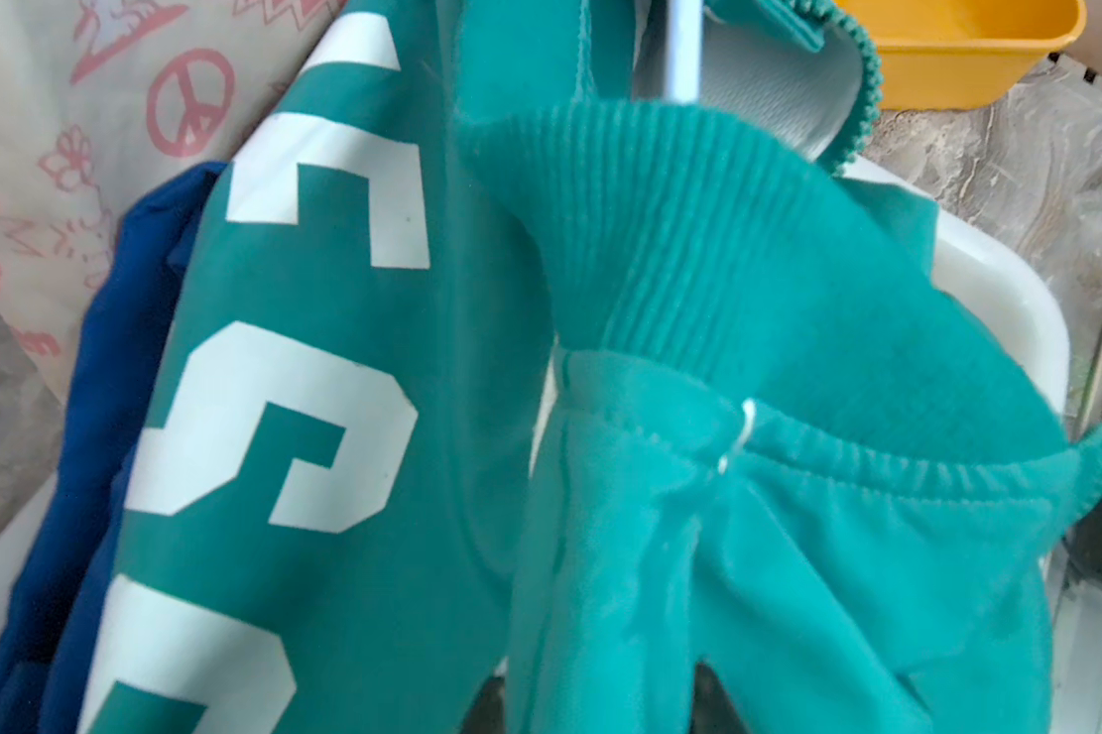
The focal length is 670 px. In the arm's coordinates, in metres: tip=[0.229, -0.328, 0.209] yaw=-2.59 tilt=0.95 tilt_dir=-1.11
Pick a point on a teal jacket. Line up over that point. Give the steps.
Teal jacket: pixel (692, 326)
Going straight down, the gripper lands at: (599, 695)
Offset right in the image ~ 0.007 m
Offset up in the image ~ 0.039 m
Image right, in the arm's axes = (cos(yaw), sin(yaw)) = (cos(-2.59), sin(-2.59)) = (-0.852, -0.524)
Image up, in the arm's axes = (-sin(yaw), cos(yaw)) = (0.524, -0.852)
Move = offset right * image right + offset up * image up = 0.007 * (-0.852, -0.524) + 0.039 * (0.524, -0.852) = (0.014, -0.037) m
New position = tip + move = (0.229, -0.328) + (0.014, -0.037) = (0.243, -0.365) m
Length of the move = sqrt(0.014**2 + (-0.037)**2) = 0.040 m
Lined up already (within 0.02 m)? 0.040 >= 0.02, so no
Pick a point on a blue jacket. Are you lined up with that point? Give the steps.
Blue jacket: pixel (127, 381)
Going straight down, the gripper lands at: (599, 695)
Offset right in the image ~ -0.113 m
Offset up in the image ~ 0.066 m
Image right, in the arm's axes = (cos(yaw), sin(yaw)) = (cos(-2.59), sin(-2.59)) = (-0.852, -0.524)
Image up, in the arm's axes = (-sin(yaw), cos(yaw)) = (0.524, -0.852)
Move = offset right * image right + offset up * image up = -0.113 * (-0.852, -0.524) + 0.066 * (0.524, -0.852) = (0.131, 0.003) m
New position = tip + move = (0.229, -0.328) + (0.131, 0.003) = (0.360, -0.325) m
Length of the move = sqrt(0.131**2 + 0.003**2) = 0.131 m
Lined up (within 0.02 m)? 0.131 >= 0.02, so no
